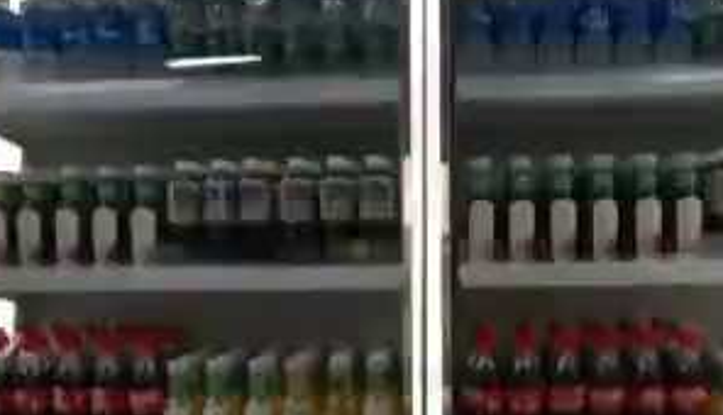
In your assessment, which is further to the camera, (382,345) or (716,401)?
(382,345)

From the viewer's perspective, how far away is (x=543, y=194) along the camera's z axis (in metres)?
1.460

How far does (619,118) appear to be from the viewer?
5.180ft

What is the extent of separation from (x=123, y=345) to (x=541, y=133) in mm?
915

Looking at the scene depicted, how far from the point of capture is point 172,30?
1605mm

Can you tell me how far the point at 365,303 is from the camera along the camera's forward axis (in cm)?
175.0

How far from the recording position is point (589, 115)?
1564 millimetres

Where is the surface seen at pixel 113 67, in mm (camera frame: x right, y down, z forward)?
(-472, -263, 1626)

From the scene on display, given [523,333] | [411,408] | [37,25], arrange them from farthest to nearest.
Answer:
[37,25]
[523,333]
[411,408]

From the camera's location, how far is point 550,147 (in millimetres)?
1699

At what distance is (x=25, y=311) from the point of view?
186.0cm

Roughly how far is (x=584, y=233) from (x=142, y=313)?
3.164ft

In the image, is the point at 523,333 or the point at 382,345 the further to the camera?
the point at 382,345

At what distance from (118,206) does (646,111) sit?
100.7 cm

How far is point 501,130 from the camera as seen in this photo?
1.631 meters

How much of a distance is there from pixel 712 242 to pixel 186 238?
0.965m

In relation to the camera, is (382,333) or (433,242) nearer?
(433,242)

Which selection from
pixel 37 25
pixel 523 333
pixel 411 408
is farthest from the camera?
pixel 37 25

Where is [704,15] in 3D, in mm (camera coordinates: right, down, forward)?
(629, -347, 1495)

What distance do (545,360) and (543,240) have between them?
0.708ft

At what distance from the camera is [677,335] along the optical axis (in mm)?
1422

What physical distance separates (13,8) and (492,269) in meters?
1.077

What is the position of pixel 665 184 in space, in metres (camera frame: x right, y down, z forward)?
(0.544, -0.040, 1.432)
